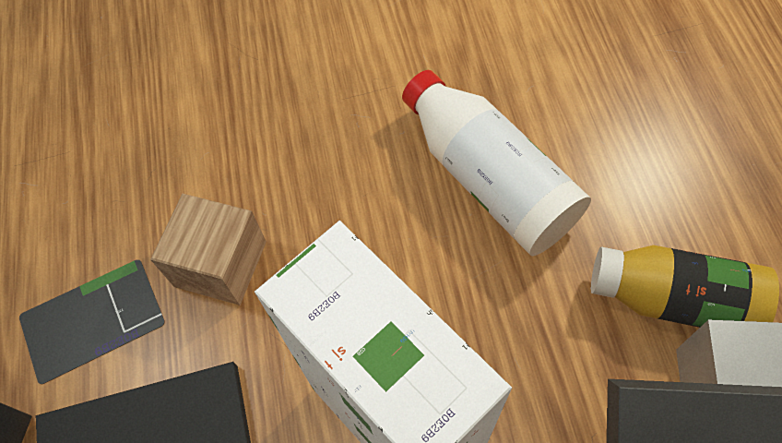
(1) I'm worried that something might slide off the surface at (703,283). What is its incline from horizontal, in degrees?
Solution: ~14°.
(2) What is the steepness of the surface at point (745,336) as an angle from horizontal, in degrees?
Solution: ~0°.
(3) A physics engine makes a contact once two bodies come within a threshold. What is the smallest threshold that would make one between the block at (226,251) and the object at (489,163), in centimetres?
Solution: ~12.7 cm.
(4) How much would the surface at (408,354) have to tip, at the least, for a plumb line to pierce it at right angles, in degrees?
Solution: ~0°.
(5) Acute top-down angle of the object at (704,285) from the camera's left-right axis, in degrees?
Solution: ~14°.
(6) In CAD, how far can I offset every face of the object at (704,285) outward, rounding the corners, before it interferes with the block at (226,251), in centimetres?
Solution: ~21.9 cm.
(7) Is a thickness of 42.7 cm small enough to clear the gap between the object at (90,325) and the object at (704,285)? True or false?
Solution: False.
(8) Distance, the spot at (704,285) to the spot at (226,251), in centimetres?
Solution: ~28.7 cm.
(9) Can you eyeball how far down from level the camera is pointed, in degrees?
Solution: ~63°.
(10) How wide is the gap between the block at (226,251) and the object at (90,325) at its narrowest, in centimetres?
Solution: ~1.4 cm.
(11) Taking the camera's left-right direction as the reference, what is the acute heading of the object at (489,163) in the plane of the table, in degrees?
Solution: ~52°.
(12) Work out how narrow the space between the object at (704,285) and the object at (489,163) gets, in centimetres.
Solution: ~2.6 cm.
